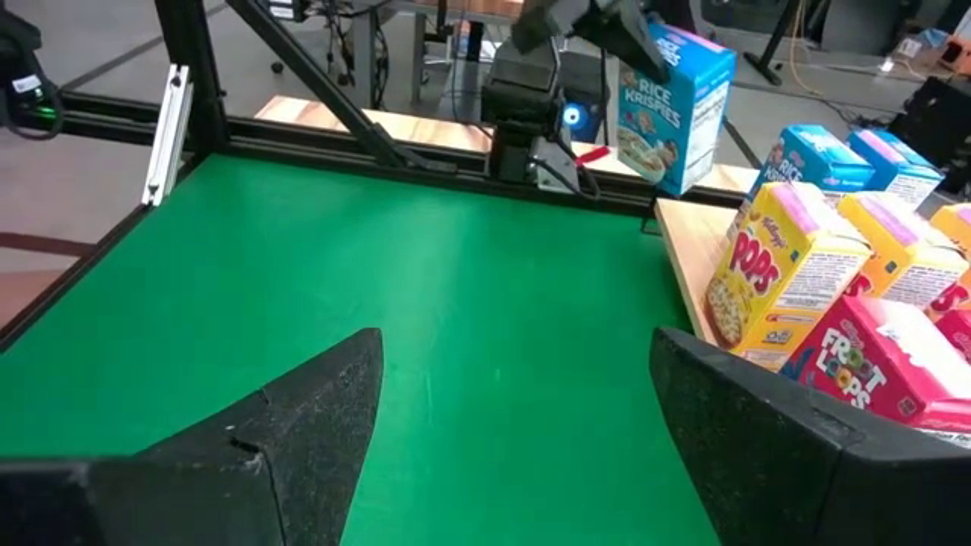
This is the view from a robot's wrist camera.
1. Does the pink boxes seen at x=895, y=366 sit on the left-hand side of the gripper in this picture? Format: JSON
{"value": false}
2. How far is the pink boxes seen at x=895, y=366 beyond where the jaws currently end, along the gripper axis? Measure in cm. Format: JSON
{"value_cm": 9.8}
